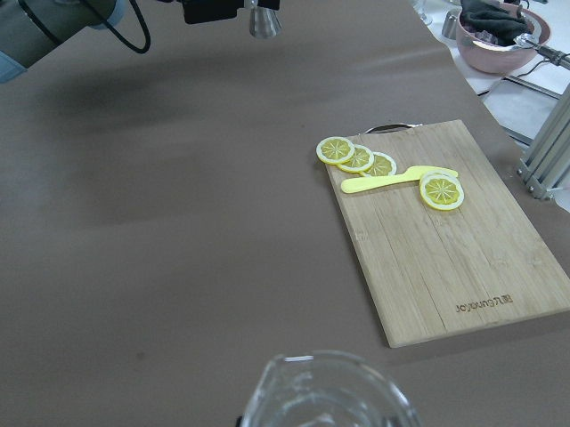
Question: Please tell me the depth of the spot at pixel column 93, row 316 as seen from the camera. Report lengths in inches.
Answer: 19.3 inches

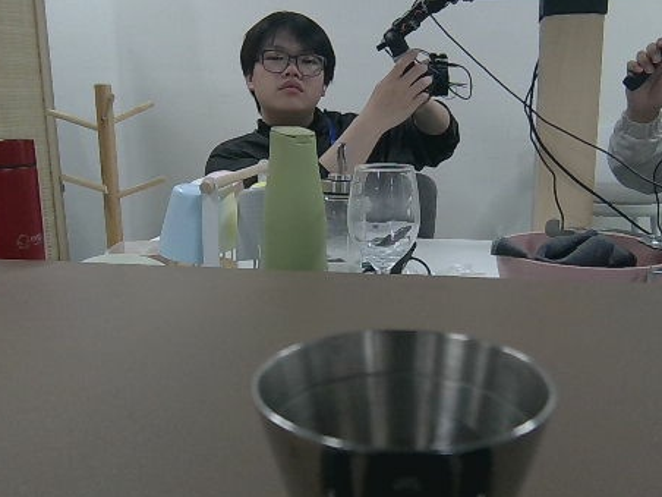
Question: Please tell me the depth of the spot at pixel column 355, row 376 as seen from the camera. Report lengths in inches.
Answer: 7.2 inches

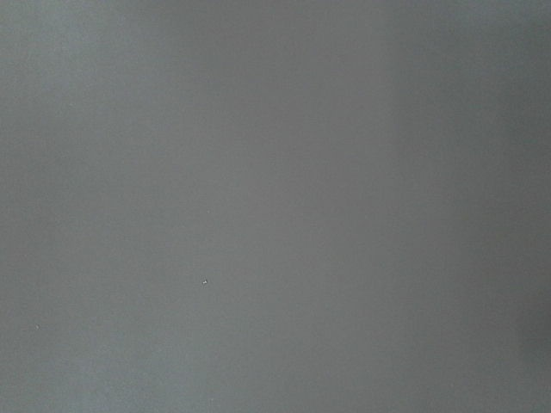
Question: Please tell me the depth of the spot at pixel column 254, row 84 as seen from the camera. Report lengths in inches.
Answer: 14.5 inches

